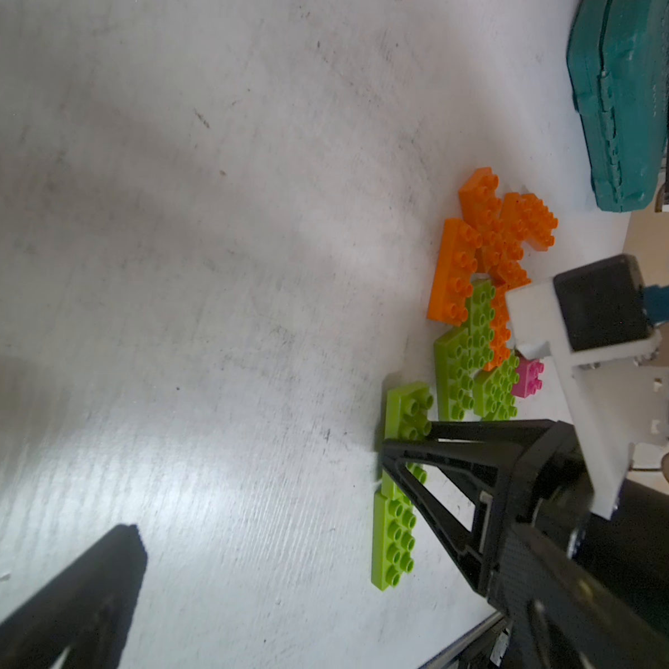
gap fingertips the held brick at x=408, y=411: 138 mm.
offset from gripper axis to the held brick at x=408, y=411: Right 51 mm and down 52 mm.
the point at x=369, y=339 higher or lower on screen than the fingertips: Higher.
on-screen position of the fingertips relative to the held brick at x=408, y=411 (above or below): Below.
